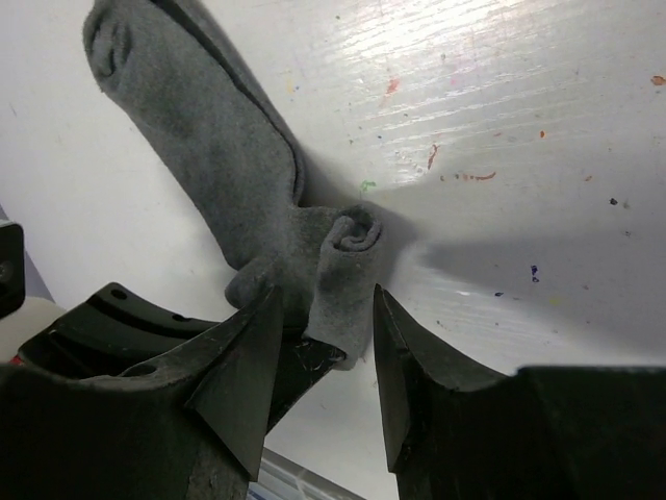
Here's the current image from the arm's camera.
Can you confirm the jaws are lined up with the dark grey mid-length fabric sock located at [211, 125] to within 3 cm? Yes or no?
No.

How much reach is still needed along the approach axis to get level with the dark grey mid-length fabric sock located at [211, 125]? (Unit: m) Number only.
0.088

